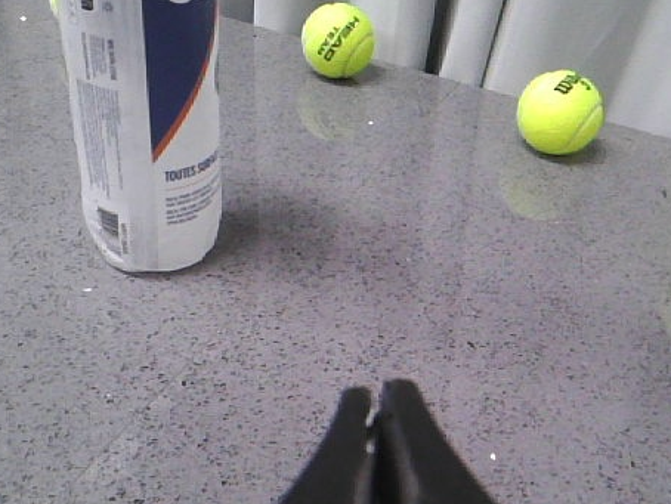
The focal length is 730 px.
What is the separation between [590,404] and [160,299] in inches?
9.18

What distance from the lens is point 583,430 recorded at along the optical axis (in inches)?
13.82

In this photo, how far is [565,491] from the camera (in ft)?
1.058

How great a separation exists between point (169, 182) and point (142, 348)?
0.085 m

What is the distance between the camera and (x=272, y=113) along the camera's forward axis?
60.3cm

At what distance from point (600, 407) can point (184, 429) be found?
0.205m

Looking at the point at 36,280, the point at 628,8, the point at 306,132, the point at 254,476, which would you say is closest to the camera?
the point at 254,476

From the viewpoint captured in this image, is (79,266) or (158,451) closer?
(158,451)

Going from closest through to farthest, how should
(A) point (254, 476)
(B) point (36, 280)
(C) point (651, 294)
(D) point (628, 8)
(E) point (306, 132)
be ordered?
(A) point (254, 476) → (B) point (36, 280) → (C) point (651, 294) → (E) point (306, 132) → (D) point (628, 8)

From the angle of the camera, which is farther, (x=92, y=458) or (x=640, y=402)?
(x=640, y=402)

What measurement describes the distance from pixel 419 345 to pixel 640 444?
11.9cm

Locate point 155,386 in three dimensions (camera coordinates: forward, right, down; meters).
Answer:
(0.353, -0.085, 0.064)

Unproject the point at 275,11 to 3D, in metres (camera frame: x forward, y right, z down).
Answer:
(0.748, -0.061, -0.247)

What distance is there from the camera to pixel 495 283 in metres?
0.441

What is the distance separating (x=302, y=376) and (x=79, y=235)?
0.559 ft

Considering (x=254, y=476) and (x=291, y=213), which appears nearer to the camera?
(x=254, y=476)

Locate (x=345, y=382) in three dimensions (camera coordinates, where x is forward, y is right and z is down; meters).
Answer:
(0.365, 0.005, 0.065)

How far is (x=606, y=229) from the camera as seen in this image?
503 mm

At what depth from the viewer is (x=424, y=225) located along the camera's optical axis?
0.486 metres

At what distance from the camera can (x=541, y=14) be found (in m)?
0.629

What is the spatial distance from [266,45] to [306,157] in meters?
0.222

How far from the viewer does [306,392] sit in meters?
0.357

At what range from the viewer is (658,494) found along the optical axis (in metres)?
0.324
